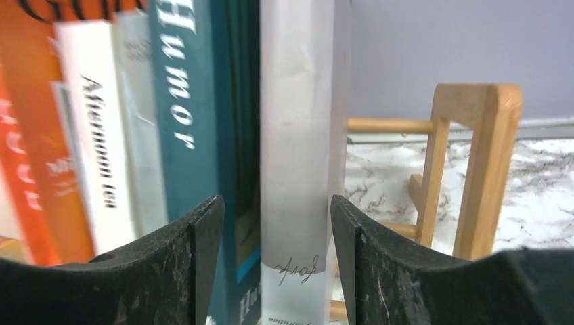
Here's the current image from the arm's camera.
Measured from the gripper's fingertips, the closer of the teal book located at (204, 30) and the tall orange book located at (28, 45) is the teal book.
the way the white book located at (84, 36) has to move sideways to be horizontally centred in the shot: right.
